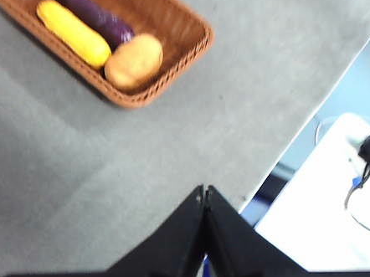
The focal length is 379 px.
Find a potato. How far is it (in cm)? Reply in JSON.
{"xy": [133, 61], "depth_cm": 51.8}
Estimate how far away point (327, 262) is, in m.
0.52
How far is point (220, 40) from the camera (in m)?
0.66
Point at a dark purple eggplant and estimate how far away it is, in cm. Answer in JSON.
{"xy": [94, 14], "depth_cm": 55.5}
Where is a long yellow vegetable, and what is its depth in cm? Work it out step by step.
Location: (73, 34)
Edge pixels: (63, 42), (81, 21)
Size in the image = sqrt((81 - 63)^2 + (42 - 21)^2) = 28 px
Actual size: about 4.1 cm
Distance = focal length * actual size / size in the image = 379 * 4.1 / 28 = 55.5 cm
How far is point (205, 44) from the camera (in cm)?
55.9
